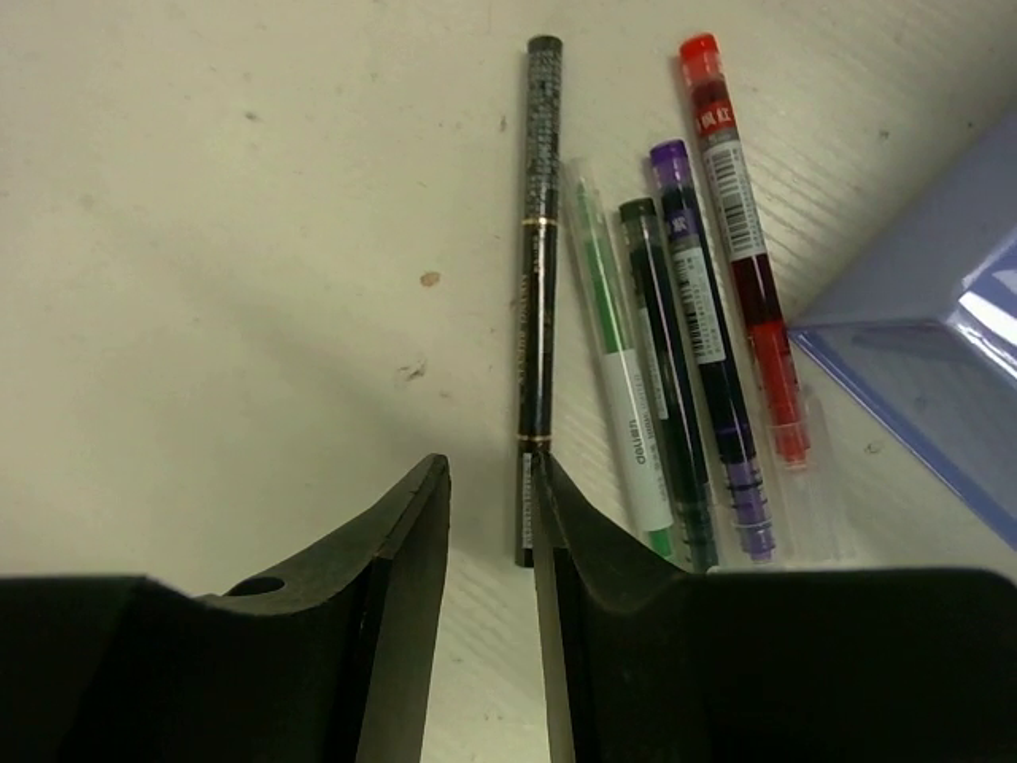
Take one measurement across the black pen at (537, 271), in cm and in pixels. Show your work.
True size: about 14.2 cm
Endpoints: (528, 566), (546, 36)
Size in pixels = sqrt((546 - 528)^2 + (566 - 36)^2) = 530 px
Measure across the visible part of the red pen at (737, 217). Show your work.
True size: about 11.5 cm
Endpoints: (694, 38), (799, 467)
Size in pixels = sqrt((799 - 694)^2 + (467 - 38)^2) = 442 px
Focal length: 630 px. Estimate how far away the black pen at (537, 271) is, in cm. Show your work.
Depth = focal length * true size / size in pixels = 630 * 14.2 / 530 = 16.9 cm
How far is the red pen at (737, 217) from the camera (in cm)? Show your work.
Depth = focal length * true size / size in pixels = 630 * 11.5 / 442 = 16.4 cm
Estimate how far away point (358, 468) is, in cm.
18.1
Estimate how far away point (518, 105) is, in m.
0.171
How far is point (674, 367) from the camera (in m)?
0.165
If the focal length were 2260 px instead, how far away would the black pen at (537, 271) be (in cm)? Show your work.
Depth = focal length * true size / size in pixels = 2260 * 14.2 / 530 = 60.6 cm
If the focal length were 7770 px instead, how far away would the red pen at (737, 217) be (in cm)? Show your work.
Depth = focal length * true size / size in pixels = 7770 * 11.5 / 442 = 202.2 cm
